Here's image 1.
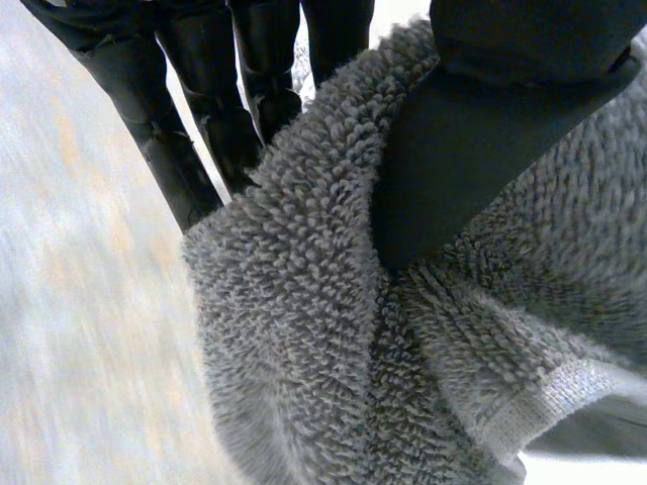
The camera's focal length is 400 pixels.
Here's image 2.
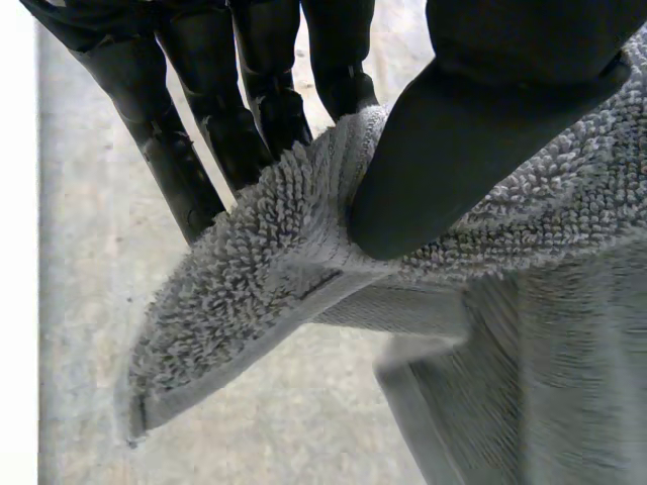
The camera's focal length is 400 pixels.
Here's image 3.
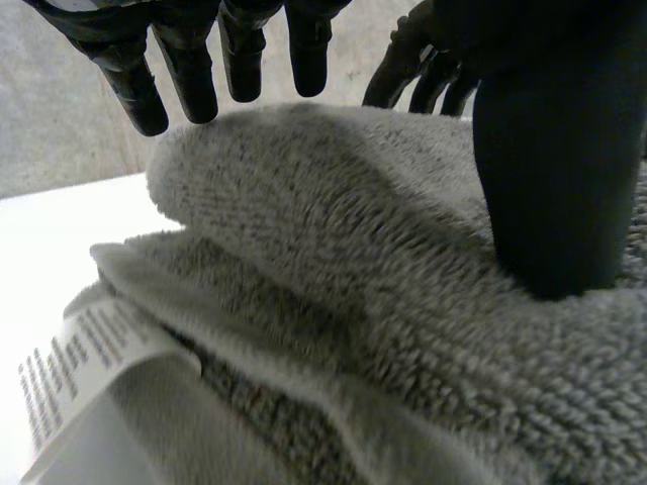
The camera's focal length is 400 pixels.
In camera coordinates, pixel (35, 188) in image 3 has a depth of 0.53 metres.
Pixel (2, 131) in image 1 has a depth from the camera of 0.58 metres.
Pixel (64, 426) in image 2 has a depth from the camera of 0.54 metres.
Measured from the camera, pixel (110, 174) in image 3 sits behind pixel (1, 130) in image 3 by 0.08 metres.
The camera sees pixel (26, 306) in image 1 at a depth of 0.55 metres.
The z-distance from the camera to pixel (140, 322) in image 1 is 0.57 metres.
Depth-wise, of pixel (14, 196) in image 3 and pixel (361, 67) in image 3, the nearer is pixel (14, 196) in image 3.
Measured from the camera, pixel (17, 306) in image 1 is 0.55 metres away.
